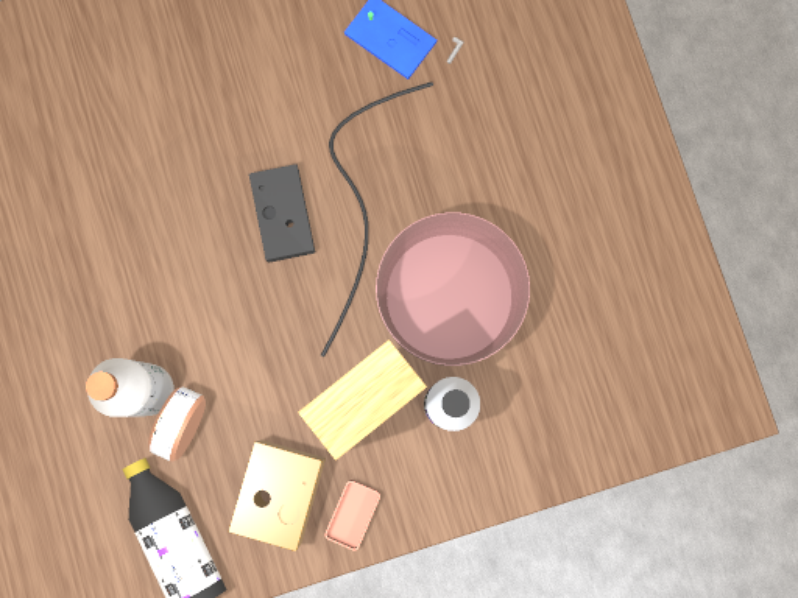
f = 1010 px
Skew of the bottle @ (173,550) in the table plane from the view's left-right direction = 63 degrees
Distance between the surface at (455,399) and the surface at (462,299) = 20.8 centimeters
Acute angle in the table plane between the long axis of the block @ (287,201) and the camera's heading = 12 degrees
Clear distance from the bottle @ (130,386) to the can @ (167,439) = 1.0 centimeters
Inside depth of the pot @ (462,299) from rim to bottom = 8.5 centimeters
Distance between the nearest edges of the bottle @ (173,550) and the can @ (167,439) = 1.3 centimeters
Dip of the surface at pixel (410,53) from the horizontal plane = 1 degree
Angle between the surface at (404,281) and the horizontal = 0 degrees
